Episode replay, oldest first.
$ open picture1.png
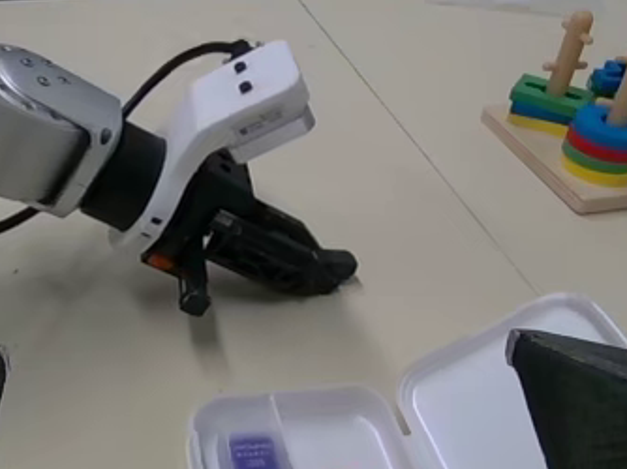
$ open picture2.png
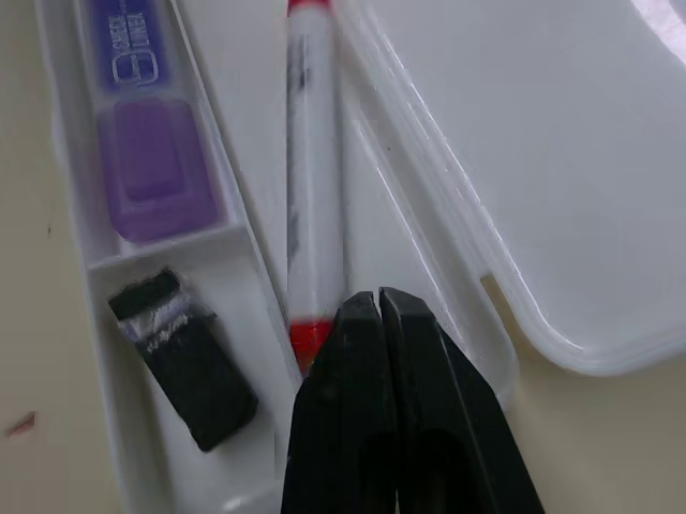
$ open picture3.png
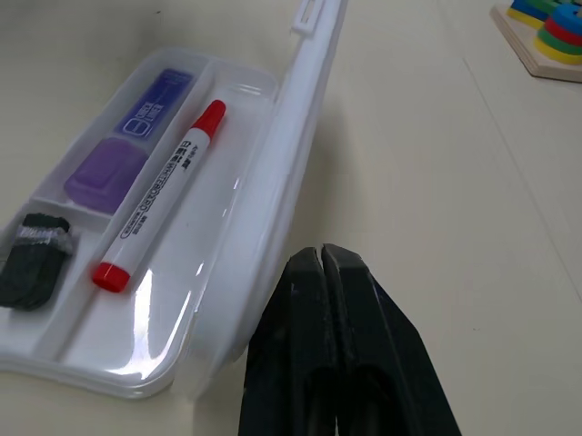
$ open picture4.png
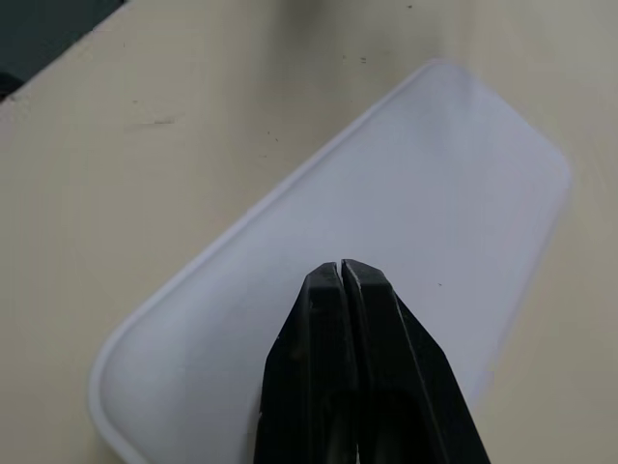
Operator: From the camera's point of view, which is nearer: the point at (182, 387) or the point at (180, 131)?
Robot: the point at (182, 387)
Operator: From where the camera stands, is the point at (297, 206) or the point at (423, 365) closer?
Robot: the point at (423, 365)
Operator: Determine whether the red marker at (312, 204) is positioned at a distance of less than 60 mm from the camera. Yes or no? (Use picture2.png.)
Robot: no
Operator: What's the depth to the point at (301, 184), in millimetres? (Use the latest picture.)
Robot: 138 mm
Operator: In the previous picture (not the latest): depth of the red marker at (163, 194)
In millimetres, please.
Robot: 179 mm
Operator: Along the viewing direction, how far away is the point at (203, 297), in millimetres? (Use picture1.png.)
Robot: 344 mm
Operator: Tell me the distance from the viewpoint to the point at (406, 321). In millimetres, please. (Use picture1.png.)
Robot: 392 mm
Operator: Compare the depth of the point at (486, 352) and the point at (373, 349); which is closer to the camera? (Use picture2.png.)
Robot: the point at (373, 349)
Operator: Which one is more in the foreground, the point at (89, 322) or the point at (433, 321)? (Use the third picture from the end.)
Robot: the point at (433, 321)
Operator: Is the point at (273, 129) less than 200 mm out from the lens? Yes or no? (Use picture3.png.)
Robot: yes
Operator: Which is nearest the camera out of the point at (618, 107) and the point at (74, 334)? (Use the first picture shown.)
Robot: the point at (74, 334)
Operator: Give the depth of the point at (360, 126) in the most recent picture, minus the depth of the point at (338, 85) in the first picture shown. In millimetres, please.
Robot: -446 mm
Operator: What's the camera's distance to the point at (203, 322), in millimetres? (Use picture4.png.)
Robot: 101 mm
